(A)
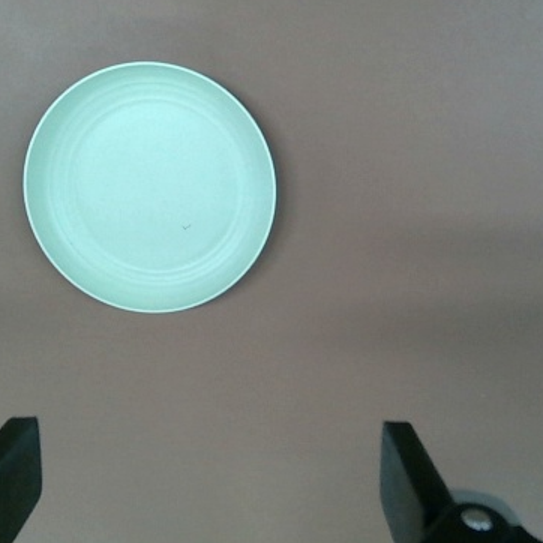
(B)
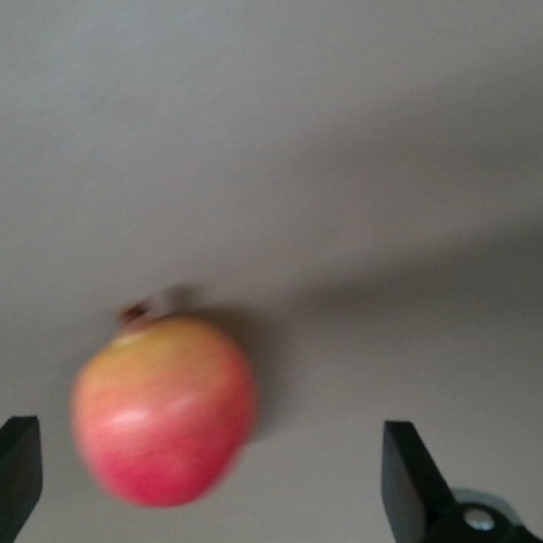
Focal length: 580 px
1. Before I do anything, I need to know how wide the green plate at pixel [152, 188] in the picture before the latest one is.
22.8 cm
